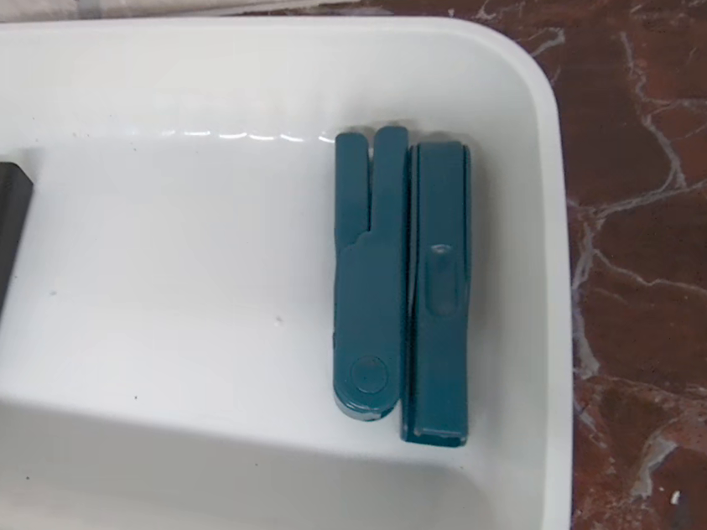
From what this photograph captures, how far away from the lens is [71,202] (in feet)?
1.052

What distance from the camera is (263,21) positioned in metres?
0.289

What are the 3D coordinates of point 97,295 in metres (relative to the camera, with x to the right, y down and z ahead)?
(-0.146, 0.016, 0.300)

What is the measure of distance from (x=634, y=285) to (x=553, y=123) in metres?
0.099

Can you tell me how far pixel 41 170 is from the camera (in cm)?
32.8

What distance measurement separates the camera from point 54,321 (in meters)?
0.293

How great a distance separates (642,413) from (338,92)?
203 millimetres

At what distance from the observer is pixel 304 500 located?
0.270m

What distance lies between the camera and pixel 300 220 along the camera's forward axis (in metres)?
0.325

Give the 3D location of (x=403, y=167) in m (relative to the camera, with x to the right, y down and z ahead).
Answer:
(0.021, -0.046, 0.312)

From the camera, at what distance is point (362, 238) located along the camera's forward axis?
0.969 ft

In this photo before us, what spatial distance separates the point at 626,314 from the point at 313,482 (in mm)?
168

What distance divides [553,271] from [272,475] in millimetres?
147

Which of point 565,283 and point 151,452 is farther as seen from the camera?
point 151,452

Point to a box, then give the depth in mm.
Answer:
[165,297], 303 mm

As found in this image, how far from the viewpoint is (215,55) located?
29.9 cm

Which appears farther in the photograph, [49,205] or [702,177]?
[702,177]

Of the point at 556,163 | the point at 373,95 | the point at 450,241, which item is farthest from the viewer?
the point at 373,95
